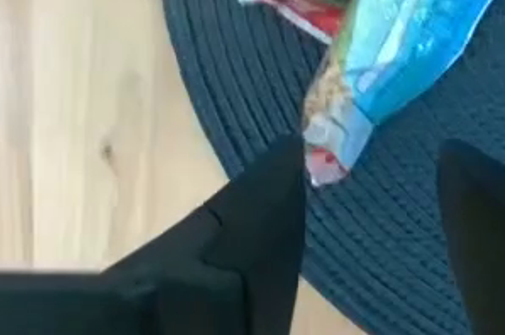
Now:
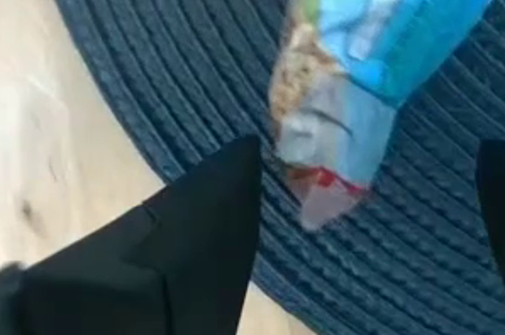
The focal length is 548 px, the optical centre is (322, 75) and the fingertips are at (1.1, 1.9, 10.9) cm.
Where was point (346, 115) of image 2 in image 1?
[347, 123]
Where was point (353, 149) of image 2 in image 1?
[346, 144]
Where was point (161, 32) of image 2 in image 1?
[234, 47]
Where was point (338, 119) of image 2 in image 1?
[342, 124]
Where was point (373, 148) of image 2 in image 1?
[357, 145]
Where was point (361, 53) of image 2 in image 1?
[363, 88]
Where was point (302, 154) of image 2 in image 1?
[318, 140]
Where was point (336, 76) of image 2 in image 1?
[346, 99]
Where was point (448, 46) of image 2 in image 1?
[414, 93]
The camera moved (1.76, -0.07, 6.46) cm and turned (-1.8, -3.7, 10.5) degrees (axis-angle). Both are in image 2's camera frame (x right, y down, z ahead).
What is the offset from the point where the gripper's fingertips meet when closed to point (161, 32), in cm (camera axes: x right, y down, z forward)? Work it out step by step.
Same point in image 1: (234, 47)
Lens distortion: small
Corrected for the turn = (234, 47) rotated by (1.8, 3.7, -10.5) degrees = (265, 43)
Shift in x = 265 - 161 = 104 px
Pixels from centre = 265 - 322 = -57 px
Depth = (focal length * move right - pixels from centre * move ahead) / shift = (548 * 1.76 - (-57) * 6.46) / 104 = (964.48 - (-368.22)) / 104 = 1332.7 / 104 = 12.8 cm
Right of the camera = (x - centre x) * depth / focal length = (161 - 322) * 12.8 / 548 = -3.8 cm
Down from the camera = (y - centre y) * depth / focal length = (32 - 75) * 12.8 / 548 = -1.0 cm
From the fingertips = (right, down, depth) - fingertips = (-3.8, -1.0, 12.8) - (1.1, 1.9, 10.9) = (-4.9, -2.9, 1.9) cm
Between the fingers? no
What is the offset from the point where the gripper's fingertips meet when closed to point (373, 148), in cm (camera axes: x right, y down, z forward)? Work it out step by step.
Same point in image 1: (357, 145)
Lens distortion: small
Corrected for the turn = (357, 145) rotated by (1.8, 3.7, -10.5) degrees = (403, 117)
Shift in y = 117 - 148 = -31 px
Pixels from centre = 117 - 75 = 42 px
Depth = (focal length * move down - pixels from centre * move ahead) / shift = (548 * (-0.07) - 42 * 6.46) / (-31) = (-38.36 - 271.32) / (-31) = -309.68 / (-31) = 10.0 cm
Right of the camera = (x - centre x) * depth / focal length = (373 - 322) * 10.0 / 548 = 0.9 cm
Down from the camera = (y - centre y) * depth / focal length = (148 - 75) * 10.0 / 548 = 1.3 cm
From the fingertips = (right, down, depth) - fingertips = (0.9, 1.3, 10.0) - (1.1, 1.9, 10.9) = (-0.2, -0.6, -0.9) cm
Between the fingers? yes
